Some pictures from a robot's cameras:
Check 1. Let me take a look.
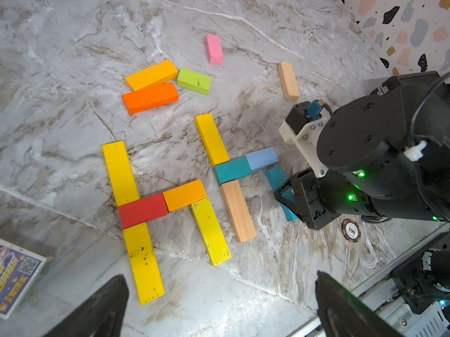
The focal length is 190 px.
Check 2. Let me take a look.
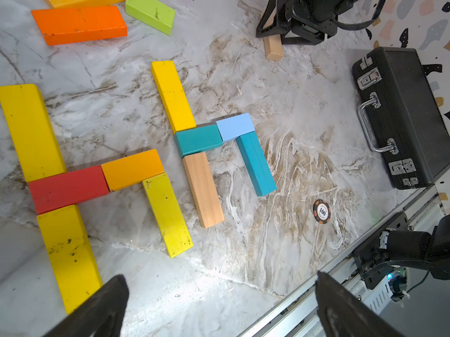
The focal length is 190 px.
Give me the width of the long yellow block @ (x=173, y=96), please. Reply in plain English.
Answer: The width of the long yellow block @ (x=173, y=96) is 32 millimetres.
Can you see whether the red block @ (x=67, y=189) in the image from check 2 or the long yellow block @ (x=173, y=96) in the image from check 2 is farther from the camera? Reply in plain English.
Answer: In terms of distance to the camera, between the red block @ (x=67, y=189) in the image from check 2 and the long yellow block @ (x=173, y=96) in the image from check 2 the larger belongs to the long yellow block.
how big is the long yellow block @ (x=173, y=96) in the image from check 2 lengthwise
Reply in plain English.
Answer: The estimated length of the long yellow block @ (x=173, y=96) in the image from check 2 is 91 millimetres.
